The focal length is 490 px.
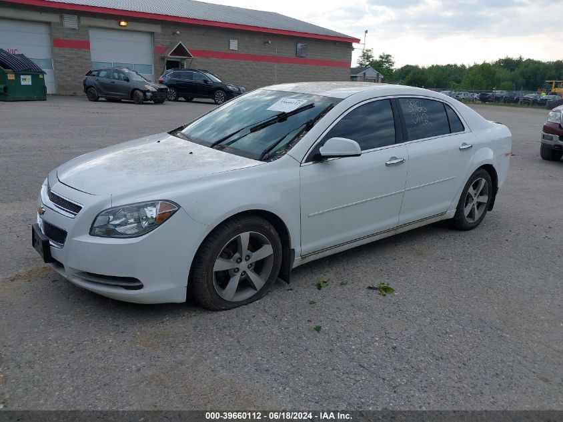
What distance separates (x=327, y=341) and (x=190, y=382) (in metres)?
0.94

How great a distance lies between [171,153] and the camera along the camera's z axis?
395 cm

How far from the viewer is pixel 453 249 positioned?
502cm

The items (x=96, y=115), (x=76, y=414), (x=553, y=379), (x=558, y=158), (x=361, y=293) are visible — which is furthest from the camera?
(x=96, y=115)

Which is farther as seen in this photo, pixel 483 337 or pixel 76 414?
pixel 483 337

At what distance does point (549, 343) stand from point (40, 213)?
144 inches

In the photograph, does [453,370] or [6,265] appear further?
[6,265]

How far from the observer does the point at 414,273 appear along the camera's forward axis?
4370 mm

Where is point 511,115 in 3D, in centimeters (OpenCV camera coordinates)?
(1364, -570, 2930)

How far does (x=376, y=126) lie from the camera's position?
4.38 meters

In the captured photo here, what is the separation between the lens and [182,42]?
2932cm

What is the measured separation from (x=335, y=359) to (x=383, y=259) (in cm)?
181

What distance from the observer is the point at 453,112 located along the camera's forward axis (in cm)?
519

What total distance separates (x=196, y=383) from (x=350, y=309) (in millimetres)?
1373

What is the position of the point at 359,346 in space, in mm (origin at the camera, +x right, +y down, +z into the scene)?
(504, 871, 3177)

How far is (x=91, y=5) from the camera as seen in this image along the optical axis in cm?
2530

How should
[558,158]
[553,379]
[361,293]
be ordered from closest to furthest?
[553,379]
[361,293]
[558,158]

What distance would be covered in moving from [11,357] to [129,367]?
0.70 m

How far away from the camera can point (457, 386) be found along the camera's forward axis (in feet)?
9.20

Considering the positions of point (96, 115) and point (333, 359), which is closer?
point (333, 359)

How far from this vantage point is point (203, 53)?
30.5 m

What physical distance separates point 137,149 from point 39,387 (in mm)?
2098

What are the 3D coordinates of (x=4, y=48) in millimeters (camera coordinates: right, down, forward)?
(-13273, -7796, 23666)
